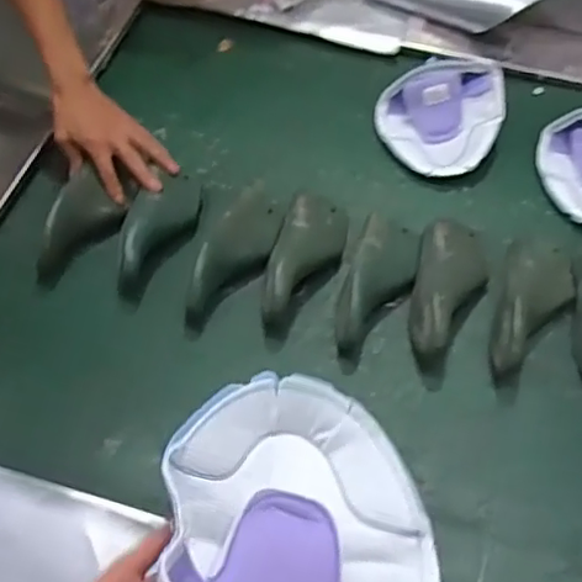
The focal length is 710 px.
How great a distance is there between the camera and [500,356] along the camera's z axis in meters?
0.80

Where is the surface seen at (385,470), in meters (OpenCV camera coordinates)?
(0.058, 0.109, 0.425)

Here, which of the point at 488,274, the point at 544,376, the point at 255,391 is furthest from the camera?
the point at 488,274

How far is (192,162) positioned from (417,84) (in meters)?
0.34

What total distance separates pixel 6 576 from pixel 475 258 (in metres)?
0.63

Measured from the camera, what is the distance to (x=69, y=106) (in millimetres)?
938

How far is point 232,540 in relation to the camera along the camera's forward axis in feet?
1.25

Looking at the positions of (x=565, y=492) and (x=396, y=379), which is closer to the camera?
(x=565, y=492)

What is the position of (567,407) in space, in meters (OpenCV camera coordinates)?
(0.322, 0.136, 0.801)

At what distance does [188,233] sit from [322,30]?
43.2cm

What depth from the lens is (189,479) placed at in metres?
0.38

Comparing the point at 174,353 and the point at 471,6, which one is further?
the point at 471,6

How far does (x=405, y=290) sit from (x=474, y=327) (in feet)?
0.32

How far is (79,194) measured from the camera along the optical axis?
3.025 feet

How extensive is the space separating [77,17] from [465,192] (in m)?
0.71

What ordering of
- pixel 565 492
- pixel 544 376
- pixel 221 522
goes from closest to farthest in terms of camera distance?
pixel 221 522
pixel 565 492
pixel 544 376

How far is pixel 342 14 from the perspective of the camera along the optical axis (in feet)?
3.76

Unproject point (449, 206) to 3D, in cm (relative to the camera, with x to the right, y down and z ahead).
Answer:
(21.7, -11.5, 95.7)

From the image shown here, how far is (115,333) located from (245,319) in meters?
0.16

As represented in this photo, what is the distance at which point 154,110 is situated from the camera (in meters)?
1.07

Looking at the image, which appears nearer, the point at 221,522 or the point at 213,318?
the point at 221,522

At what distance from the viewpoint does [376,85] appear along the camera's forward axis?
42.75 inches

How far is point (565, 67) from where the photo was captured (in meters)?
1.07
